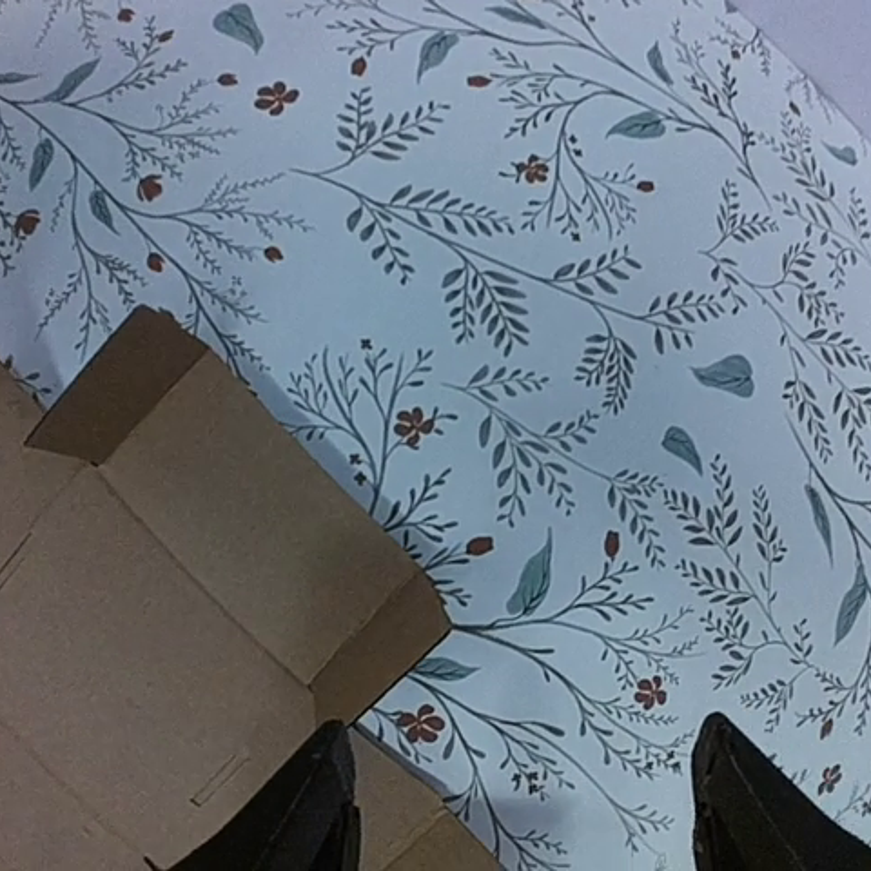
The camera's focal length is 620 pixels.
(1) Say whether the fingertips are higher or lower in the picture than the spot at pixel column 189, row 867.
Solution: The fingertips are higher in the picture.
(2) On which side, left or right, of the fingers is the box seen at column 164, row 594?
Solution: Compared with the jaws, the box seen at column 164, row 594 is off to the left.
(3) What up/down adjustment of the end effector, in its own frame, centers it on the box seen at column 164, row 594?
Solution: The up/down move of the end effector in its own frame that lines it up with the box seen at column 164, row 594 is 38 mm down.
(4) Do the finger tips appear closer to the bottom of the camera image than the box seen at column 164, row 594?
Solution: Yes.
